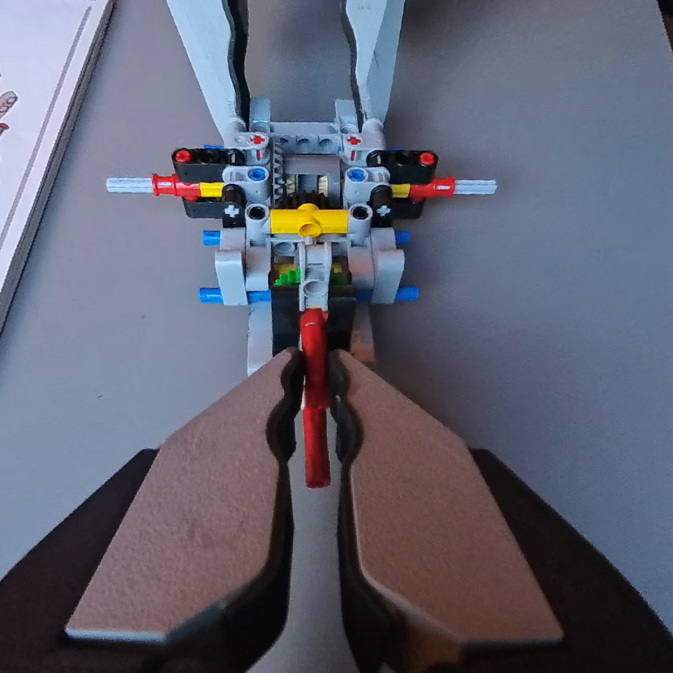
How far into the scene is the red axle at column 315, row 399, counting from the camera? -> Seen from the camera, the red axle at column 315, row 399 lies at a depth of 14.0cm.
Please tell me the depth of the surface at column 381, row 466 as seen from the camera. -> The distance between the lens and the surface at column 381, row 466 is 8.9cm.
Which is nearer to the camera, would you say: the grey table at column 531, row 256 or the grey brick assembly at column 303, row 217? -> Between the grey table at column 531, row 256 and the grey brick assembly at column 303, row 217, the lens is nearest to the grey brick assembly.
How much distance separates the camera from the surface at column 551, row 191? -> The surface at column 551, row 191 lies at roughly 22.0cm from the camera.
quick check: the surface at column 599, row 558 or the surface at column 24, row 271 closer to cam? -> The surface at column 599, row 558 and the surface at column 24, row 271 differ in depth, and the closer of them is the surface at column 599, row 558.
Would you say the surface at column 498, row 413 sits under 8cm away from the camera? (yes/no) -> no
